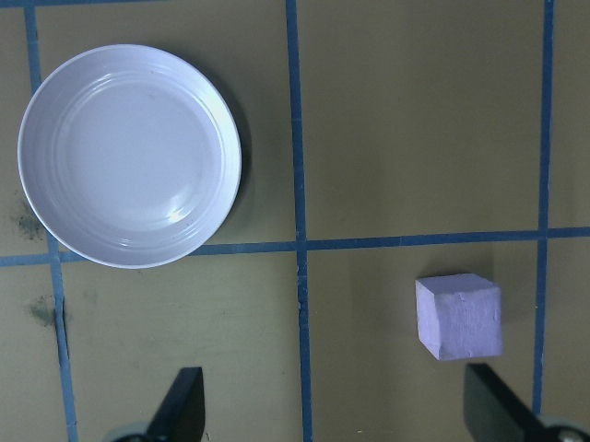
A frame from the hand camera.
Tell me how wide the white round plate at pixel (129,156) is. Approx. 0.196 m.
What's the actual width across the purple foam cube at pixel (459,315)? Approx. 0.076 m.
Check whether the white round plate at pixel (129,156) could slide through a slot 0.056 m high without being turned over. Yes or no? Yes.
